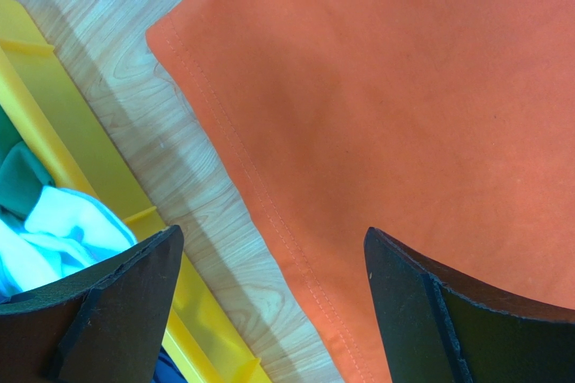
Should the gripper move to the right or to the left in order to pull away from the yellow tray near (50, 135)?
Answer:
Right.
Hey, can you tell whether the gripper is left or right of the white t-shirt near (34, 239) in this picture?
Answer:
Right.
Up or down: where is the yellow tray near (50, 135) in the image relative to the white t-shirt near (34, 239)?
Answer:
Up.
